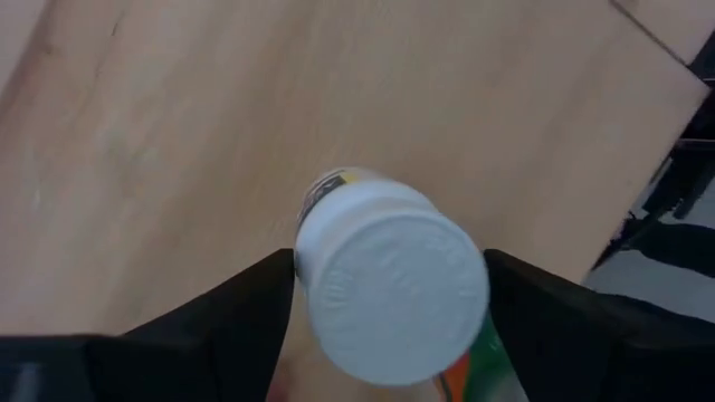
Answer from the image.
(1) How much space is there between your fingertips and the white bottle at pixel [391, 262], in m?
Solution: 0.029 m
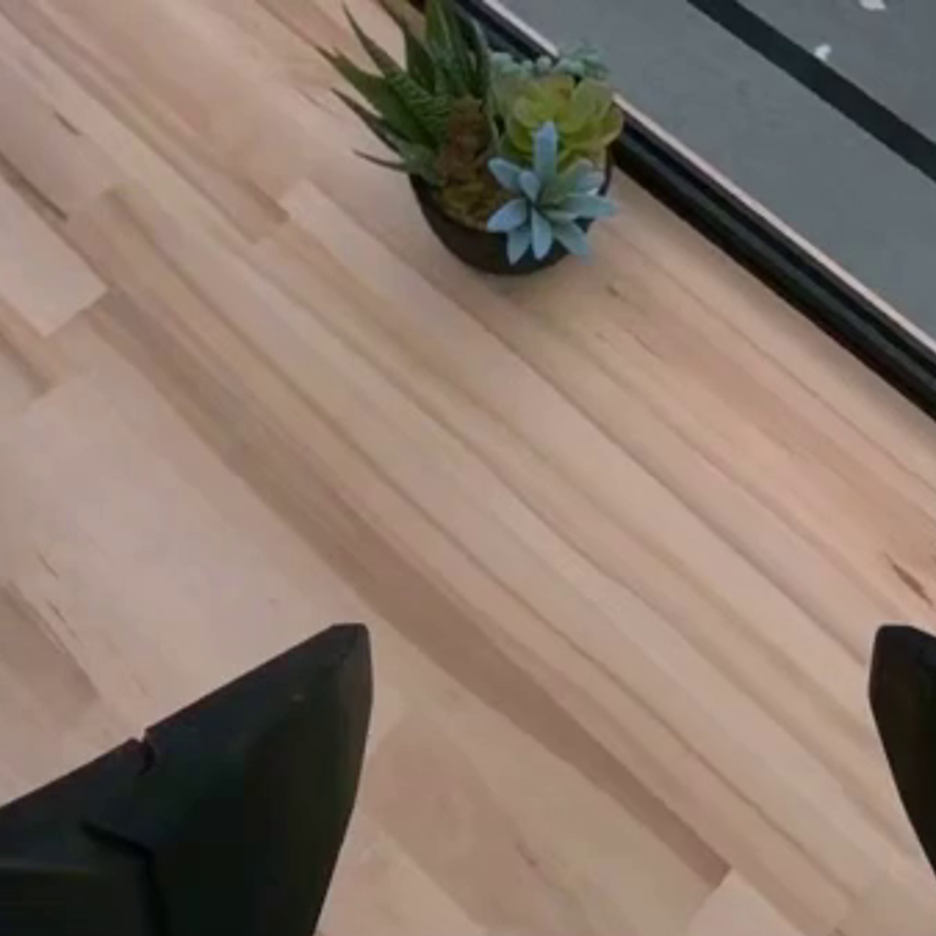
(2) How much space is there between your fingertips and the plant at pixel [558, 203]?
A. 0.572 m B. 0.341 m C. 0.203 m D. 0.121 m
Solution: B
